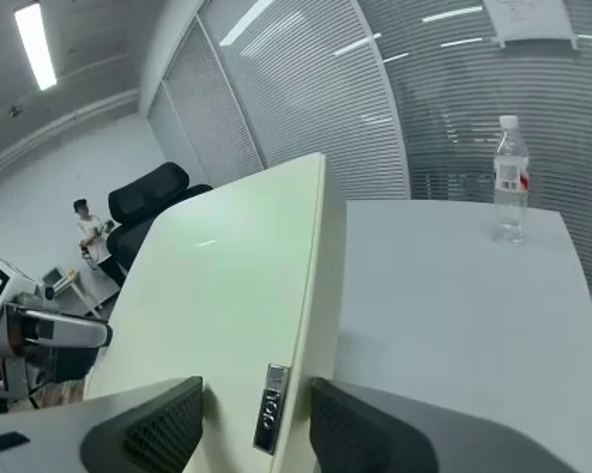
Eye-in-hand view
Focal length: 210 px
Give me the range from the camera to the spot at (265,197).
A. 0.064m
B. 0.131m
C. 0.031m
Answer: B
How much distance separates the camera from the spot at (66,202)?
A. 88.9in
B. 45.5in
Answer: A
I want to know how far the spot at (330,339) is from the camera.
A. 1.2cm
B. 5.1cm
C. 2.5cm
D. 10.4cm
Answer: D
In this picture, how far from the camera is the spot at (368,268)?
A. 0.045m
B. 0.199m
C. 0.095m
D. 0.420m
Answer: D
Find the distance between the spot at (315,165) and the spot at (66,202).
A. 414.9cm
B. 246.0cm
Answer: A
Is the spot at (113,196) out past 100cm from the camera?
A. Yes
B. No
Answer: B
